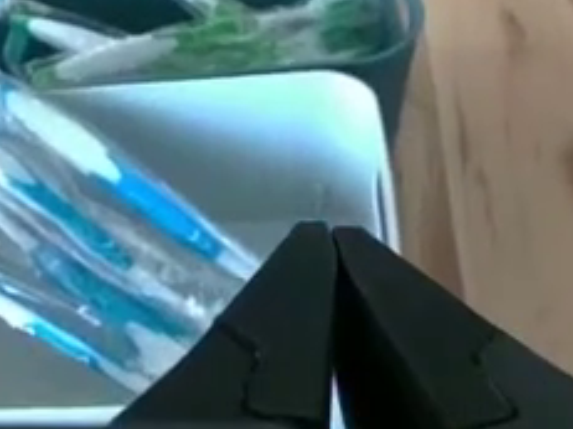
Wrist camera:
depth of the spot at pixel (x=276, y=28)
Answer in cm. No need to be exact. 41
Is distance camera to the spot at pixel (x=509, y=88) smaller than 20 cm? no
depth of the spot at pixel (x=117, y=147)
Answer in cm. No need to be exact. 32
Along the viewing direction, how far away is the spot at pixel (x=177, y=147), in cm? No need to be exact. 34
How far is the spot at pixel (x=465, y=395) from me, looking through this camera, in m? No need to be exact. 0.07
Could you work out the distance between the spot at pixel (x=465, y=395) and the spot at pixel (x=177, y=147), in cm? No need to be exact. 29
